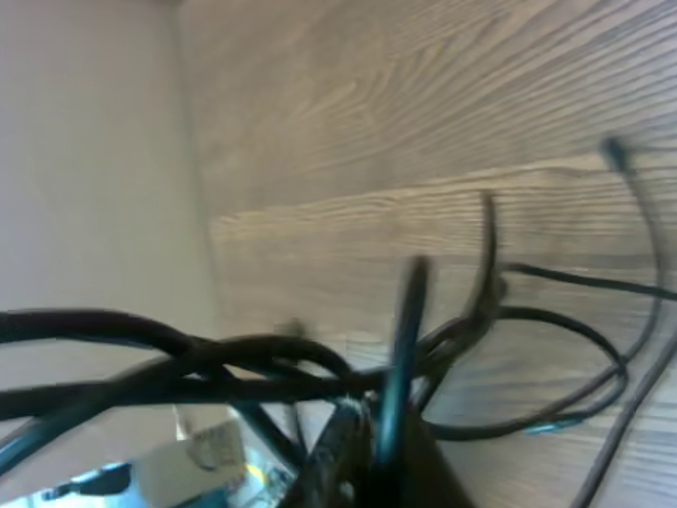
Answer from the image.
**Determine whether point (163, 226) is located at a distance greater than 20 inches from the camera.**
yes

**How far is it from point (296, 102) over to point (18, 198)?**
18.7 inches

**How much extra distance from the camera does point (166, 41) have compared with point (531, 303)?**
20.3 inches

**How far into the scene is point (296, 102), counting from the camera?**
24.8 inches

